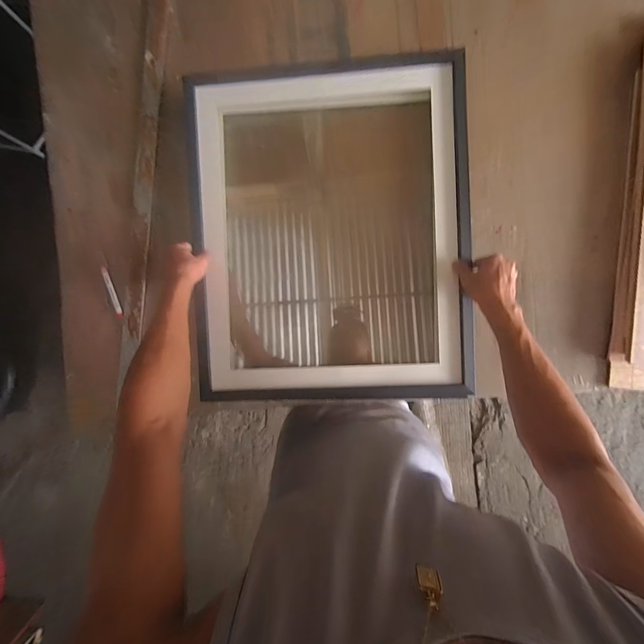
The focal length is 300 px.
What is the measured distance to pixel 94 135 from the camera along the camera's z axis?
2.004 ft

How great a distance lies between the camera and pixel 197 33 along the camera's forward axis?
0.589 metres

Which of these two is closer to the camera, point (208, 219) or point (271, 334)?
point (208, 219)

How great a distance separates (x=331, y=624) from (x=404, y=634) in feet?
0.123

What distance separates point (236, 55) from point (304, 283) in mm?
487

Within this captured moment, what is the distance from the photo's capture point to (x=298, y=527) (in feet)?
0.768

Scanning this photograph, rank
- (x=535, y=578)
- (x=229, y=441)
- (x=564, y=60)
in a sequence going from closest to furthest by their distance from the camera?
(x=535, y=578)
(x=564, y=60)
(x=229, y=441)

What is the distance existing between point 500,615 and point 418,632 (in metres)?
0.047

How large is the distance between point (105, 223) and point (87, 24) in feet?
1.305

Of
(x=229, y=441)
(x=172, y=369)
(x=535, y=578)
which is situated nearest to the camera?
(x=535, y=578)

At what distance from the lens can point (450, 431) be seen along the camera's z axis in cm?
137.8

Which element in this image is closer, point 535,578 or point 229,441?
point 535,578

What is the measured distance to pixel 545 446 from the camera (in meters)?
0.366

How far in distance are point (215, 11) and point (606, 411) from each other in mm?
1932

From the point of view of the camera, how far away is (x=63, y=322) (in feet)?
2.032

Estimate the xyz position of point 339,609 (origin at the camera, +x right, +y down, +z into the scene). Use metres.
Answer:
(0.009, 0.160, 0.166)

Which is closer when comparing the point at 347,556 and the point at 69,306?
the point at 347,556

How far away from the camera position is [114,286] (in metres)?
0.624

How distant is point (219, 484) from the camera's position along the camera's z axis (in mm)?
1440

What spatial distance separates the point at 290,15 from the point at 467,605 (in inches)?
34.69

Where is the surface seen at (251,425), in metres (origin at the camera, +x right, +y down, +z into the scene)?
(-0.341, 0.495, 1.434)

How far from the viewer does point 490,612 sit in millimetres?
161

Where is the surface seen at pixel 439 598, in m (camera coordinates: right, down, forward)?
(0.064, 0.152, 0.164)
